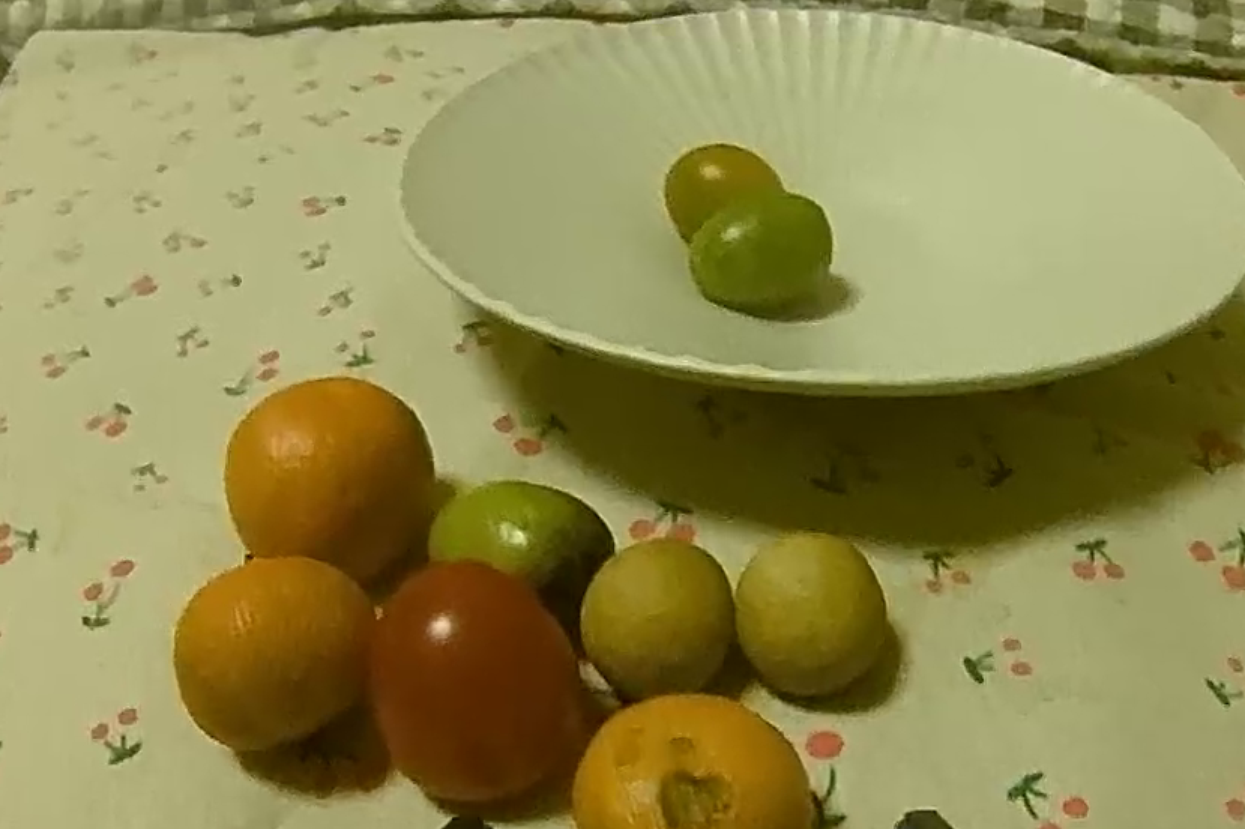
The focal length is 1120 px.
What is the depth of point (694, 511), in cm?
22.6
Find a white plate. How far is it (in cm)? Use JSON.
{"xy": [1029, 220], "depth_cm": 28.6}
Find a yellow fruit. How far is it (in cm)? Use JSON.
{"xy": [696, 816], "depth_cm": 15.1}
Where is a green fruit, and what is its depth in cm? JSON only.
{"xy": [762, 253], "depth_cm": 25.6}
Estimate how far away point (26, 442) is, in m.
0.253
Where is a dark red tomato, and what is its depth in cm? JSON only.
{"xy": [470, 673], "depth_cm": 16.5}
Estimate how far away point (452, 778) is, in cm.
16.9
